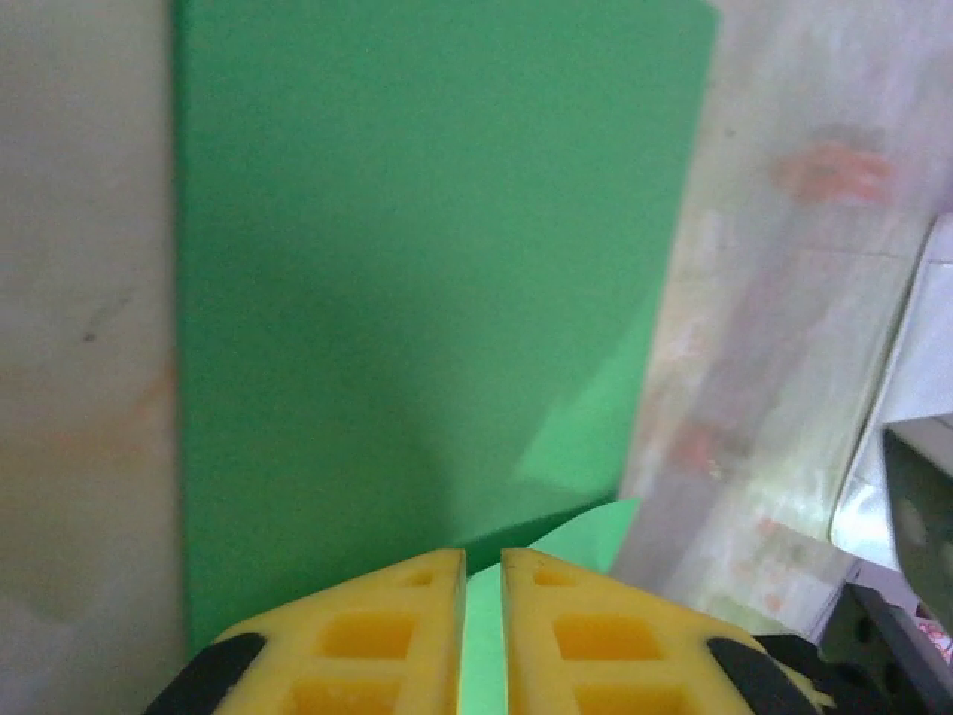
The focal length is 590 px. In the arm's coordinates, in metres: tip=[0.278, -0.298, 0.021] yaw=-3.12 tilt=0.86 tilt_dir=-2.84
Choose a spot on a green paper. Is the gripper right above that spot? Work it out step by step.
Green paper: at (587, 542)
Spot straight below the gripper: (453, 523)
Gap right in the image ≈ 0.042 m
Gap up in the image ≈ -0.025 m
Image right, in the arm's axes = (cos(yaw), sin(yaw)) = (cos(-3.12), sin(-3.12)) = (-1.000, -0.022)
Image up, in the arm's axes = (-sin(yaw), cos(yaw)) = (0.022, -1.000)
Move = gap right * image right + gap up * image up = 0.042 * (-1.000, -0.022) + (-0.025) * (0.022, -1.000) = (-0.043, 0.024) m
Goal = tip + move = (0.278, -0.298) + (-0.043, 0.024) = (0.235, -0.274) m
Length of the move = sqrt((-0.043)^2 + 0.024^2) = 0.049 m
Lined up (within 0.02 m)? 0.049 >= 0.02, so no
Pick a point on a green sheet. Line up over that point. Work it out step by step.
Green sheet: at (428, 189)
Spot straight below the gripper: (453, 523)
Gap right in the image ≈ -0.006 m
Gap up in the image ≈ 0.054 m
Image right, in the arm's axes = (cos(yaw), sin(yaw)) = (cos(-3.12), sin(-3.12)) = (-1.000, -0.022)
Image up, in the arm's axes = (-sin(yaw), cos(yaw)) = (0.022, -1.000)
Move = gap right * image right + gap up * image up = -0.006 * (-1.000, -0.022) + 0.054 * (0.022, -1.000) = (0.007, -0.054) m
Goal = tip + move = (0.278, -0.298) + (0.007, -0.054) = (0.285, -0.352) m
Length of the move = sqrt(0.007^2 + (-0.054)^2) = 0.054 m
Lined up already (within 0.02 m)? 0.054 >= 0.02, so no
